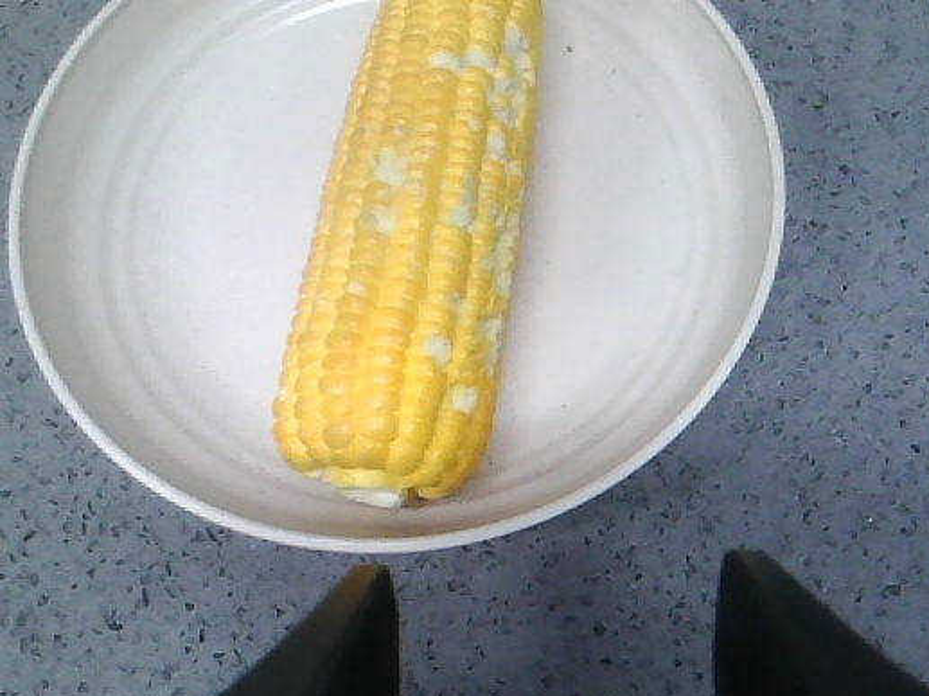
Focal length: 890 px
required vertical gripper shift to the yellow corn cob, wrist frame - 0.008 m up
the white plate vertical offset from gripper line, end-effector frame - 0.041 m up
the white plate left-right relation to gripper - Left
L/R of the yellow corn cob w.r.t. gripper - Left
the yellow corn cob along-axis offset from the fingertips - 0.067 m
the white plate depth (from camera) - 0.246 m
